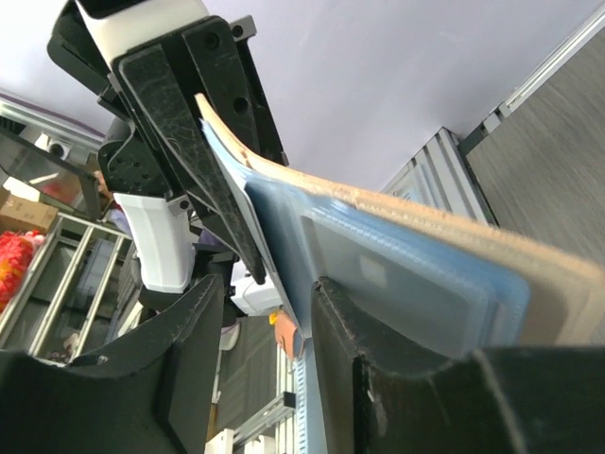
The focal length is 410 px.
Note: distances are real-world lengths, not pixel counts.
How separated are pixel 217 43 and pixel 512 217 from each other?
45.1 cm

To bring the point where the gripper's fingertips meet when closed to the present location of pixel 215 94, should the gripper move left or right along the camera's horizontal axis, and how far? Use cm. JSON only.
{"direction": "left", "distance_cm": 2.8}

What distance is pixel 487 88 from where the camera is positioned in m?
0.661

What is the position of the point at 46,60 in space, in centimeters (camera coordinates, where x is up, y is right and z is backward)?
(25.3, -38.7, -59.1)

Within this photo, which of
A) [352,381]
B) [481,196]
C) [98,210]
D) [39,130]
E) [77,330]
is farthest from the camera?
[77,330]

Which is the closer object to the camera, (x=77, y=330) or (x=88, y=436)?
(x=88, y=436)

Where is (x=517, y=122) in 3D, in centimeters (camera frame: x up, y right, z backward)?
(14.1, 28.8, -57.1)

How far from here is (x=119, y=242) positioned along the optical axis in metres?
4.057

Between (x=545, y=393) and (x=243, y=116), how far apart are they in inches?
7.12

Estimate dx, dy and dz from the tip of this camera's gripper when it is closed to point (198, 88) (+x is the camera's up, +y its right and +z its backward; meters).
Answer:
(0.086, -0.036, -0.045)

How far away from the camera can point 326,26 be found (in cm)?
58.4

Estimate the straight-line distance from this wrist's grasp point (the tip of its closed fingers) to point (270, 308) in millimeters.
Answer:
384

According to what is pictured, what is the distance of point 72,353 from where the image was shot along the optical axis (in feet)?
10.940

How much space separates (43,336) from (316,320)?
3.976 meters

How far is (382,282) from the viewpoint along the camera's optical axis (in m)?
0.120

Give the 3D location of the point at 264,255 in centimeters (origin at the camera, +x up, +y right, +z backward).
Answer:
(-1.2, -1.6, -16.9)

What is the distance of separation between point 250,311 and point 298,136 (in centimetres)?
34.0

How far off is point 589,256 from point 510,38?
0.351m

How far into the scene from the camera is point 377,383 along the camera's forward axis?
57 millimetres

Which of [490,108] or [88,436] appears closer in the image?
[88,436]

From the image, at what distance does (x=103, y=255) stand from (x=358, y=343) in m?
4.358

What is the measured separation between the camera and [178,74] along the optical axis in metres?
0.190

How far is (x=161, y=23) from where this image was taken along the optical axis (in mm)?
191

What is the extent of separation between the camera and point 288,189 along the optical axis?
0.411 feet

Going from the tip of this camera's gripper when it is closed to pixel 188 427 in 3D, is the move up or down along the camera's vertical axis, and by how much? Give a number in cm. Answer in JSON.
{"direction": "down", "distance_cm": 2.3}

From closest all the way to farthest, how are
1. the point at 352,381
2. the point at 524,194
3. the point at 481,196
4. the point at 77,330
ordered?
the point at 352,381 → the point at 524,194 → the point at 481,196 → the point at 77,330

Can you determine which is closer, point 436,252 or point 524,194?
point 436,252
